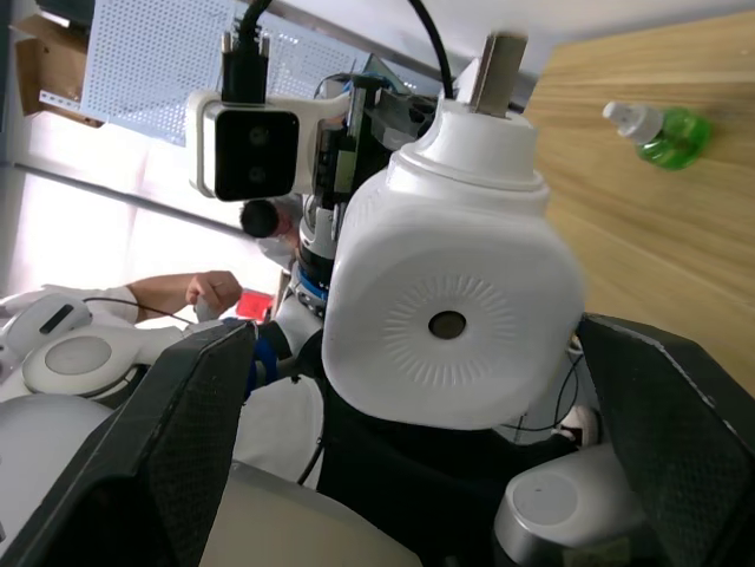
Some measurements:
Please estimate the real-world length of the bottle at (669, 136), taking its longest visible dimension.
72 millimeters
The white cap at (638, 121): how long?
44 millimeters
